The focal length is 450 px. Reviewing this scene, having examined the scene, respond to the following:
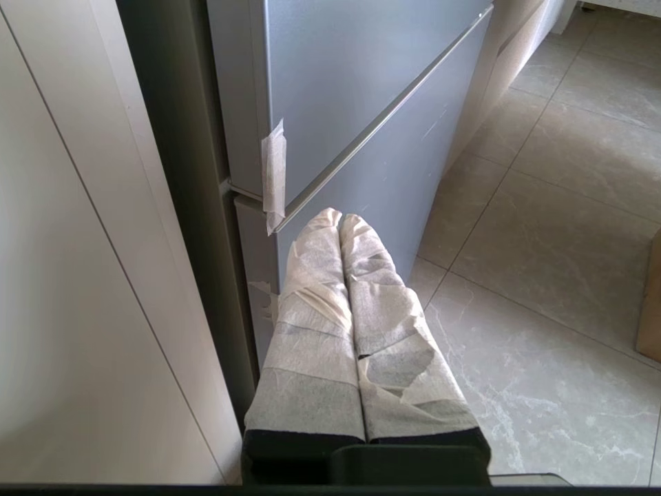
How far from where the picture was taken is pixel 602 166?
1701 millimetres

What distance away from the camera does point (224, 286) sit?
448 millimetres

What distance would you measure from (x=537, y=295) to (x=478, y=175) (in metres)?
0.505

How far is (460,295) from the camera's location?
1.318 meters

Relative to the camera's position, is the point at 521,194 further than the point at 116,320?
Yes

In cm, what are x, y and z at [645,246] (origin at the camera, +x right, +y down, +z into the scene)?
(98.4, -0.5, 147.0)

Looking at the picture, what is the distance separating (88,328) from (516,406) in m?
1.073

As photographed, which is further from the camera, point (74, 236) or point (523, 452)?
point (523, 452)

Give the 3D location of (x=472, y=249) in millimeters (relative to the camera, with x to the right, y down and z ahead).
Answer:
(438, 6, 1428)

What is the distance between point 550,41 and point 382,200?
2.114 meters

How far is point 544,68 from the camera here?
211.1cm

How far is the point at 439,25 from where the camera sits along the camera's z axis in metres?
0.542

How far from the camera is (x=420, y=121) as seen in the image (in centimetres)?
64.7

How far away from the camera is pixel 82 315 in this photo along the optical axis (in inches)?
12.20

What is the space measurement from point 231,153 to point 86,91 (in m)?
0.111

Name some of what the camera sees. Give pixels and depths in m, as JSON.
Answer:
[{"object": "pale blue-grey fridge", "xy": [354, 102], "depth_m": 0.417}]

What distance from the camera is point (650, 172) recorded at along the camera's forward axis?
169.5 cm

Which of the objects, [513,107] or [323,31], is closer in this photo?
[323,31]
